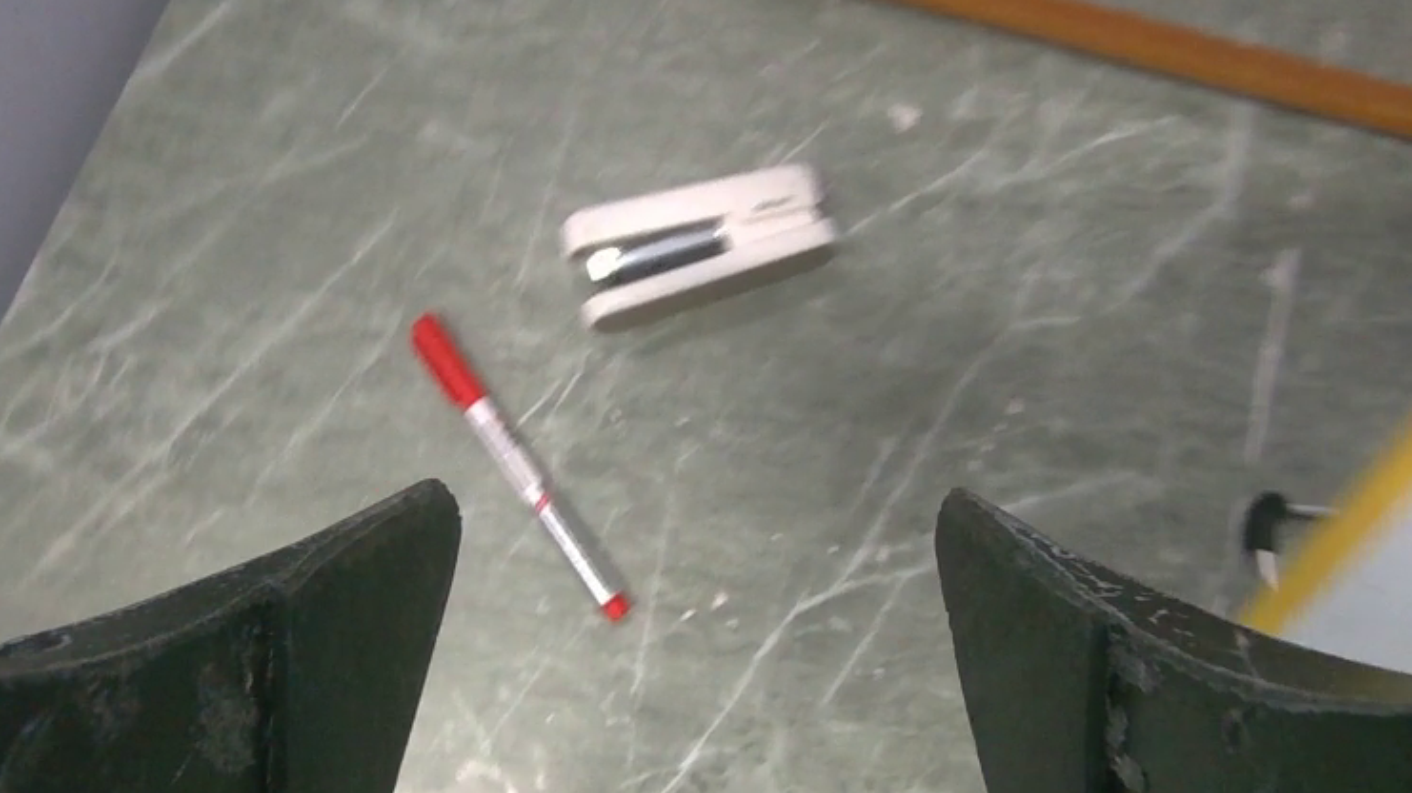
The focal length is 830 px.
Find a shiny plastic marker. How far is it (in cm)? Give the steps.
Location: (441, 353)
Opposite edges: (418, 321), (623, 614)
Span in the image = √((623 - 418)² + (614 - 321)²) = 358 px
Actual span ≈ 14.3 cm
Depth = focal length × actual span / span in the image = 830 × 14.3 / 358 = 33.2 cm
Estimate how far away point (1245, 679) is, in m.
0.065
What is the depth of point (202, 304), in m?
0.335
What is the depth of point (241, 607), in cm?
8.7
